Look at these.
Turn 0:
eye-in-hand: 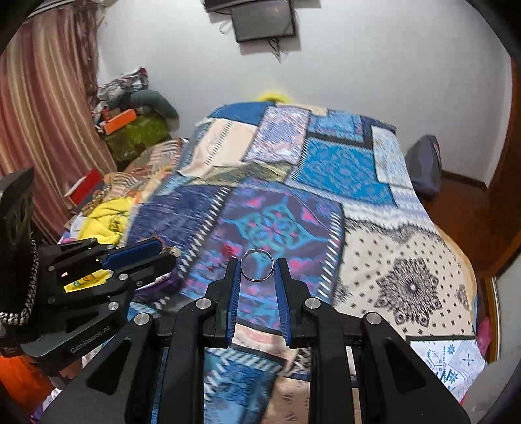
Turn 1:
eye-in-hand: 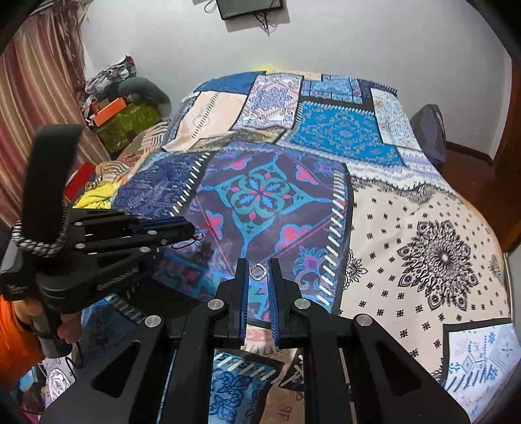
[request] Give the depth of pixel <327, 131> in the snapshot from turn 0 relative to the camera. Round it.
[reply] 59 cm
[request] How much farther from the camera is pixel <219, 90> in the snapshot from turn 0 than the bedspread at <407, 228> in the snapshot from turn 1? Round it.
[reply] 115 cm
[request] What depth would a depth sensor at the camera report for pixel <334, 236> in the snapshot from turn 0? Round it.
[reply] 27 cm
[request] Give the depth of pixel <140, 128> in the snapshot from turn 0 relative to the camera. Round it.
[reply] 134 cm
